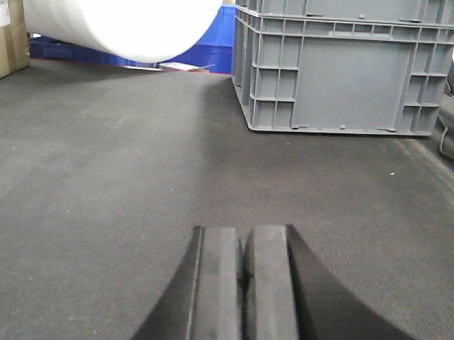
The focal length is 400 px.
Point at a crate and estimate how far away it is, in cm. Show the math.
Pixel: (344, 54)
Edge pixels: (336, 133), (346, 21)
Size in the image = √((346 - 336)² + (133 - 21)²) = 112 px
Physical size ≈ 22.6 cm
Depth = focal length · physical size / size in the image = 400 · 22.6 / 112 = 80.7 cm
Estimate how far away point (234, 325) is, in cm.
7.7
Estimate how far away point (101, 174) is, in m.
0.619
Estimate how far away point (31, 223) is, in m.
0.479
